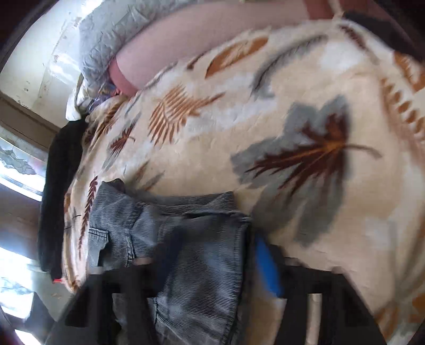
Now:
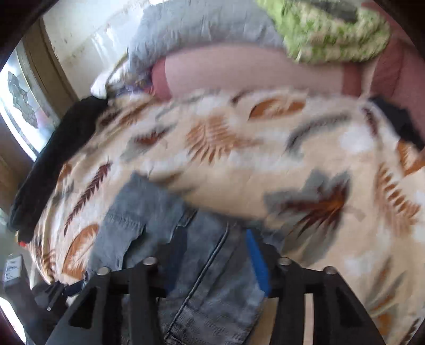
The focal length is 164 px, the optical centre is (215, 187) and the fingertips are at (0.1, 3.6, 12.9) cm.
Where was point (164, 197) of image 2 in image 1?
[125, 199]
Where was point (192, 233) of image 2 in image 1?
[135, 232]
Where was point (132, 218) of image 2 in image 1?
[101, 229]
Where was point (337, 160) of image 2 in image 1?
[321, 85]
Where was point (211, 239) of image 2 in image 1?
[153, 233]
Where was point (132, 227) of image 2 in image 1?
[102, 237]
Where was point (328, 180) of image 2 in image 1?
[315, 113]
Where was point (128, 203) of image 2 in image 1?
[98, 216]
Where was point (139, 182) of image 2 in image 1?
[103, 191]
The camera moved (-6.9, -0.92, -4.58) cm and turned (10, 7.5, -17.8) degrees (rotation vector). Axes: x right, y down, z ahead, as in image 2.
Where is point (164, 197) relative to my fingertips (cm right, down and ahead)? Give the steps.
In image 1: (125, 199)
Lens distortion: too large to triangulate
Depth by eye ≈ 19.0 cm
Right of the camera ≈ -6.2 cm
Down from the camera ≈ 1.3 cm
From the fingertips = (right, down, depth) − fingertips = (-6.2, 1.3, 19.0) − (0.1, 3.6, 12.9) = (-6.3, -2.3, 6.1) cm
Is that point where the fingertips would close? no
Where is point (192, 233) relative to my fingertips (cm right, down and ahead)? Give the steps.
In image 1: (135, 232)
Lens distortion: significant, but it mostly cancels in the depth
Corrected for the turn = (135, 232) rotated by (-10, -7.5, 17.8) degrees = (85, 235)
Shift in x = 85 − 192 = -107 px
Pixels from centre = 85 − 215 = -130 px
Depth = (focal length × move right − pixels from centre × move ahead) ÷ shift = (164 × (-6.9) − (-130) × (-4.58)) ÷ (-107) = (-1131.6 − 595.4) ÷ (-107) = -1727 ÷ (-107) = 16.1 cm
Right of the camera ≈ -2.3 cm
Down from the camera ≈ 4.8 cm
From the fingertips = (right, down, depth) − fingertips = (-2.3, 4.8, 16.1) − (0.1, 3.6, 12.9) = (-2.4, 1.2, 3.2) cm
Is that point where the fingertips would close? no
